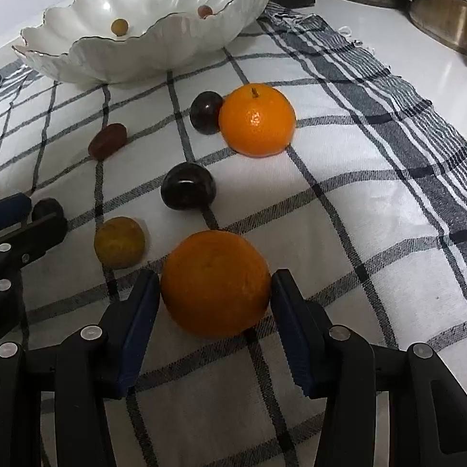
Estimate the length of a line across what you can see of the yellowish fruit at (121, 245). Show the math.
True span ~ 2.6 cm
Edges: (119, 216), (124, 268)
Span in pixels = sqrt((124 - 119)**2 + (268 - 216)**2) = 52 px
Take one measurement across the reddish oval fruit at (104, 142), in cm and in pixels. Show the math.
True span ~ 3.2 cm
Edges: (88, 155), (125, 127)
Span in pixels = sqrt((125 - 88)**2 + (155 - 127)**2) = 46 px
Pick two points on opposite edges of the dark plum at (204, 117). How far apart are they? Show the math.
True span ~ 2.9 cm
Edges: (202, 134), (208, 91)
Span in pixels = sqrt((208 - 202)**2 + (134 - 91)**2) = 43 px
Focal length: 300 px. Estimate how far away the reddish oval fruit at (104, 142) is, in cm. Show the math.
Distance = focal length * true span / span in pixels = 300 * 3.2 / 46 = 20.9 cm
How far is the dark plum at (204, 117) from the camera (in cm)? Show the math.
Distance = focal length * true span / span in pixels = 300 * 2.9 / 43 = 20.2 cm
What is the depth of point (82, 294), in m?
0.140
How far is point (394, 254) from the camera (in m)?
0.131
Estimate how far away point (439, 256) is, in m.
0.124
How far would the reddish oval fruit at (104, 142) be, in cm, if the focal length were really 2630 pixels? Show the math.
Distance = focal length * true span / span in pixels = 2630 * 3.2 / 46 = 183.0 cm
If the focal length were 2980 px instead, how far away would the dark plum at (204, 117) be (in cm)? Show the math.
Distance = focal length * true span / span in pixels = 2980 * 2.9 / 43 = 201.0 cm
